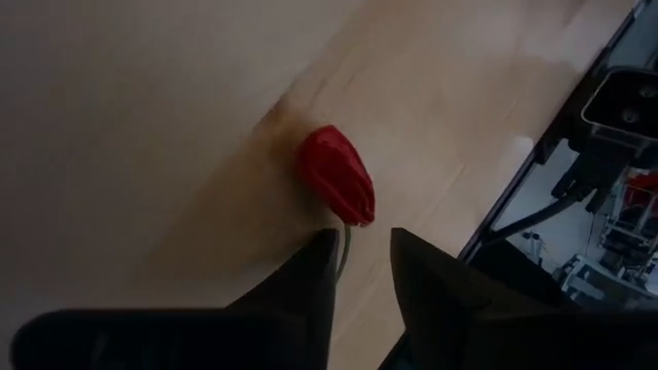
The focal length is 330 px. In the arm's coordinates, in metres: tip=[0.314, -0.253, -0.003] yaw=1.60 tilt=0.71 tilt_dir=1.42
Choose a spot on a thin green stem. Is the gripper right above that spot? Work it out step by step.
Thin green stem: at (345, 244)
Going straight down, the gripper lands at: (360, 244)
Offset right in the picture: about -0.007 m
Offset up in the picture: about 0.003 m
Picture right, in the arm's axes = (cos(yaw), sin(yaw)) = (cos(1.60), sin(1.60)) = (-0.029, 1.000)
Picture up, in the arm's axes = (-sin(yaw), cos(yaw)) = (-1.000, -0.029)
Move = offset right * picture right + offset up * picture up = -0.007 * (-0.029, 1.000) + 0.003 * (-1.000, -0.029) = (-0.003, -0.007) m
Goal = tip + move = (0.314, -0.253) + (-0.003, -0.007) = (0.311, -0.260) m
Length of the move = sqrt((-0.003)^2 + (-0.007)^2) = 0.008 m
Lined up (within 0.02 m)? 0.008 < 0.02, so yes
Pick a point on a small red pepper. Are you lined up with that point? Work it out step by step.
Small red pepper: at (336, 177)
Going straight down, the gripper lands at: (360, 244)
Offset right in the picture: about -0.016 m
Offset up in the picture: about 0.031 m
Picture right, in the arm's axes = (cos(yaw), sin(yaw)) = (cos(1.60), sin(1.60)) = (-0.029, 1.000)
Picture up, in the arm's axes = (-sin(yaw), cos(yaw)) = (-1.000, -0.029)
Move = offset right * picture right + offset up * picture up = -0.016 * (-0.029, 1.000) + 0.031 * (-1.000, -0.029) = (-0.031, -0.017) m
Goal = tip + move = (0.314, -0.253) + (-0.031, -0.017) = (0.283, -0.270) m
Length of the move = sqrt((-0.031)^2 + (-0.017)^2) = 0.035 m
Lined up (within 0.02 m)? 0.035 >= 0.02, so no
